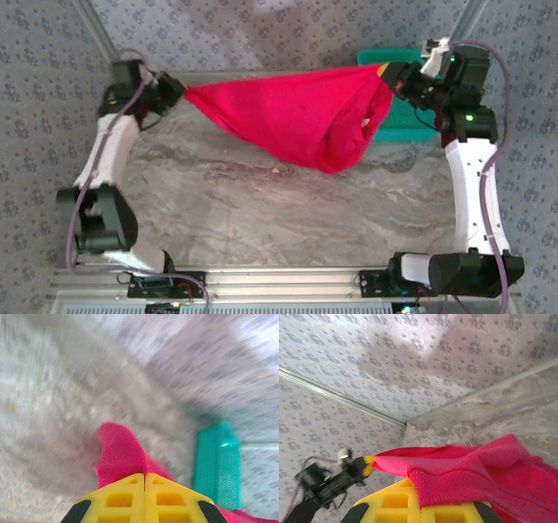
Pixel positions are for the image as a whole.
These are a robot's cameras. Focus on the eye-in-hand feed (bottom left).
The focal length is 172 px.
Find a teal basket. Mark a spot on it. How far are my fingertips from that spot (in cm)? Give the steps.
Where the fingertips would meet: pixel (143, 483), depth ≈ 9.3 cm
Teal basket: pixel (216, 466), depth ≈ 57.4 cm
Forward = object depth - fingertip depth = 57.4 - 9.3 = 48.1 cm
Right of the fingertips ≈ 25.3 cm
Down from the fingertips ≈ 12.7 cm
Distance = √(forward² + right² + down²) = √(48.1² + 25.3² + 12.7²) = 55.8 cm
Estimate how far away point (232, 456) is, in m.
0.775
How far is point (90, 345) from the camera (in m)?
0.367
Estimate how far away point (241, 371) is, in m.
0.440
